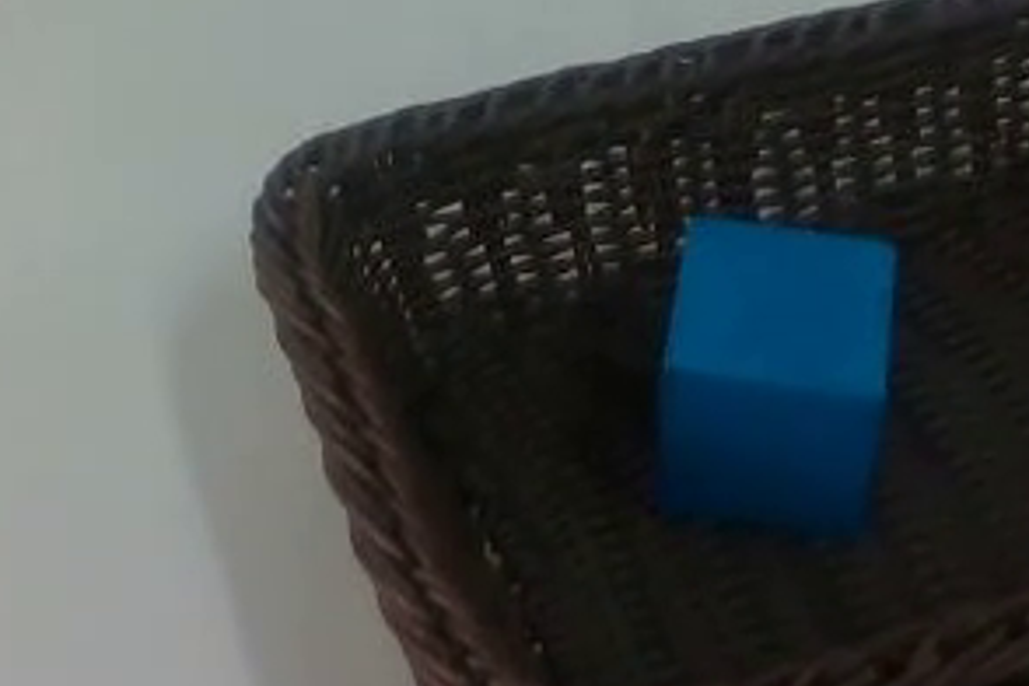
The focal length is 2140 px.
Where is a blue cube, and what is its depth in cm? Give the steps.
Pixel: (782, 327)
Edge pixels: (757, 523), (793, 228)
Apparent size = √((793 − 757)² + (523 − 228)²) = 297 px
Real size ≈ 6.9 cm
Distance from the camera = focal length × real size ÷ apparent size = 2140 × 6.9 ÷ 297 = 49.7 cm
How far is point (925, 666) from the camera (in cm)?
41.5
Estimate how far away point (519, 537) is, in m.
0.504
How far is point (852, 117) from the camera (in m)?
0.558
